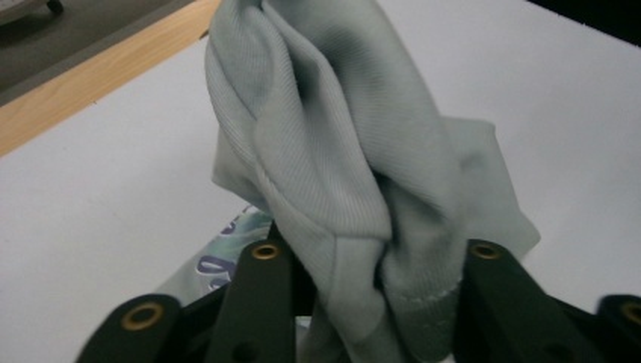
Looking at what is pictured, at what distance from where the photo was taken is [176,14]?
397 millimetres

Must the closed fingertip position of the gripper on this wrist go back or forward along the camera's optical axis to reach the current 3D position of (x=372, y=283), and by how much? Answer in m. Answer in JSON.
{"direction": "back", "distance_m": 0.039}

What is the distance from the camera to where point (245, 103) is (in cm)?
7.8

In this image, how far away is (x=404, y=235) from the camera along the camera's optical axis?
0.233 ft

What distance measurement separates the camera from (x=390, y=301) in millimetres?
73

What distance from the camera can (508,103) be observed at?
27.8 cm

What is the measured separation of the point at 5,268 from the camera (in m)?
0.232

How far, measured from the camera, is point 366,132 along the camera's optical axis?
0.073m

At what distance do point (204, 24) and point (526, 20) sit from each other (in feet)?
1.147

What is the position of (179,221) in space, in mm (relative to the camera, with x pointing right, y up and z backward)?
(-105, -29, -242)

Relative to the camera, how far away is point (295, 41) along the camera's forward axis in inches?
3.05

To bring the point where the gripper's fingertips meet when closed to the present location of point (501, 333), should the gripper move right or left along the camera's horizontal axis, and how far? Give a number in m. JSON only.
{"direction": "right", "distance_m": 0.019}

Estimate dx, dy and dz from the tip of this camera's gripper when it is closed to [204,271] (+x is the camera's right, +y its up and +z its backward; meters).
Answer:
(-0.087, -0.053, -0.106)

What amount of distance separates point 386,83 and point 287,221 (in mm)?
37

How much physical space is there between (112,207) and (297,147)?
238 millimetres

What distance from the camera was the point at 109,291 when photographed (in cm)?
22.0

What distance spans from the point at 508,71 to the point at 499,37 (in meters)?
0.048

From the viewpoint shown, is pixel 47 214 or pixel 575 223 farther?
pixel 47 214

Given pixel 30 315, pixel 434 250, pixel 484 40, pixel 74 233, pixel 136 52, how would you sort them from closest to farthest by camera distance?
pixel 434 250 → pixel 30 315 → pixel 74 233 → pixel 484 40 → pixel 136 52

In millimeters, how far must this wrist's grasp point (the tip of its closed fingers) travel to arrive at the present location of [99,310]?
201

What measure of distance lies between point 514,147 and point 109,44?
1.513 metres

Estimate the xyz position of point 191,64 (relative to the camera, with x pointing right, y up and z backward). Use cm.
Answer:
(-12.8, 11.6, -32.4)

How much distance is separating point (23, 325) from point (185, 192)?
130mm

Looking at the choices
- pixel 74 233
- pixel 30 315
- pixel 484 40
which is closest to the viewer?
pixel 30 315

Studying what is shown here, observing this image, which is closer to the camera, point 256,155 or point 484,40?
point 256,155

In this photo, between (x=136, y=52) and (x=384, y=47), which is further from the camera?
(x=136, y=52)

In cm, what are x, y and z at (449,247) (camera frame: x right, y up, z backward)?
(2.6, -1.3, -6.5)
